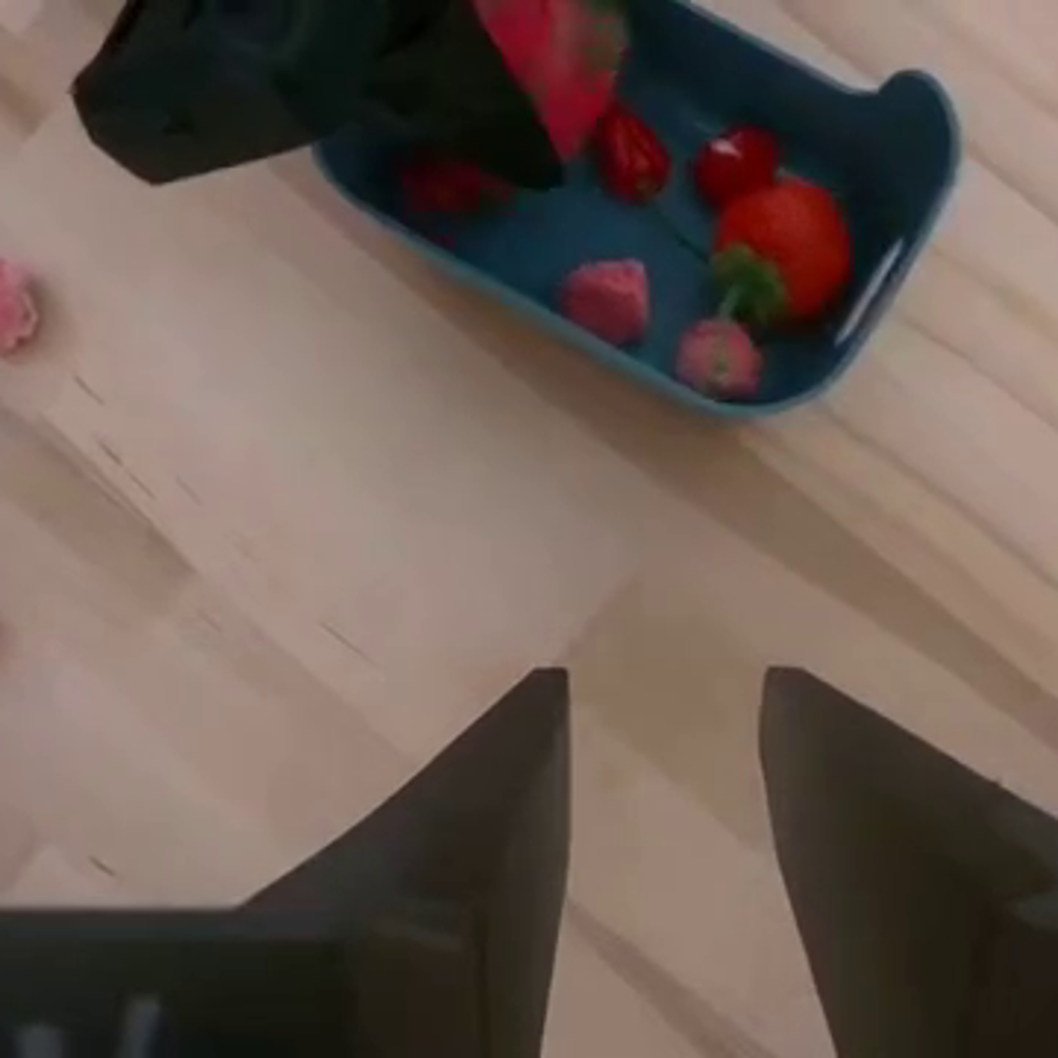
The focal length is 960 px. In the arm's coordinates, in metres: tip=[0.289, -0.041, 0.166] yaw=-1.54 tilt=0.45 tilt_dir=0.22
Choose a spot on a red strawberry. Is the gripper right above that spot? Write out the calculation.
Red strawberry: pixel (783, 236)
Going straight down, the gripper lands at: (678, 645)
Offset right in the picture: about 0.030 m
Offset up in the picture: about 0.114 m
Picture right, in the arm's axes = (cos(yaw), sin(yaw)) = (cos(-1.54), sin(-1.54)) = (0.031, -1.000)
Picture up, in the arm's axes = (-sin(yaw), cos(yaw)) = (1.000, 0.031)
Move = offset right * picture right + offset up * picture up = 0.030 * (0.031, -1.000) + 0.114 * (1.000, 0.031) = (0.115, -0.026) m
Target = tip + move = (0.289, -0.041) + (0.115, -0.026) = (0.404, -0.067) m
Distance to move = sqrt(0.115^2 + (-0.026)^2) = 0.118 m
Lined up (within 0.02 m)? 0.118 >= 0.02, so no
